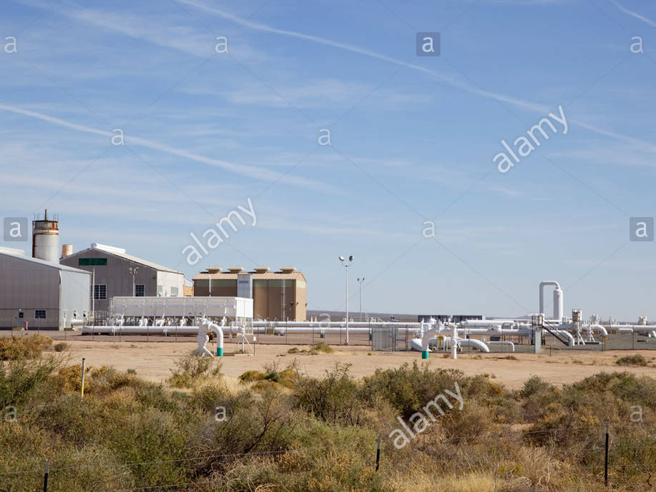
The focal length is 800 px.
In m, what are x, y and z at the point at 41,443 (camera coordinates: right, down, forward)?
(-4.86, 3.35, 13.42)

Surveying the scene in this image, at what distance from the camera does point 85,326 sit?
78402 millimetres

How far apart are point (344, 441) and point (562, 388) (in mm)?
18218

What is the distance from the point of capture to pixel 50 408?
54.8 feet

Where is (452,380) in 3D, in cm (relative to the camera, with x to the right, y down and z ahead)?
(416, 448, 2670)

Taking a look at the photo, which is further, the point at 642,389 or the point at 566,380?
the point at 566,380

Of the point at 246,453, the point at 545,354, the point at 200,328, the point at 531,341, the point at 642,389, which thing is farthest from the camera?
the point at 531,341

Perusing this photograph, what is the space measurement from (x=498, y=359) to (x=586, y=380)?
1825 cm

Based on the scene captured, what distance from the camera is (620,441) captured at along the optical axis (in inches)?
671

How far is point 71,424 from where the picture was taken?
622 inches

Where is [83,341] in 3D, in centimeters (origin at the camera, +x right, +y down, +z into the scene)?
(-1958, 766, 6341)

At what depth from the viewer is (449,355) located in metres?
53.3

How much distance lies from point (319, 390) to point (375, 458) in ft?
21.4

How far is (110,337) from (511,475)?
206 ft

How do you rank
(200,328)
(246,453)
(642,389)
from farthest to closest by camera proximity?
(200,328)
(642,389)
(246,453)

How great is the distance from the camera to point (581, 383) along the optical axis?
1274 inches

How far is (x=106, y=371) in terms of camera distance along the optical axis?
30784mm

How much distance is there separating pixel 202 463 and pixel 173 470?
885 mm

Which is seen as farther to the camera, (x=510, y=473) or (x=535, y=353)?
(x=535, y=353)

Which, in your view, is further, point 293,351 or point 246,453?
point 293,351

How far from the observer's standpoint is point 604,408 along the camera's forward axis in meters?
23.3

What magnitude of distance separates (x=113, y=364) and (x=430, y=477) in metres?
28.7

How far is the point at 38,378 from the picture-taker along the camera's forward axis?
17.4m
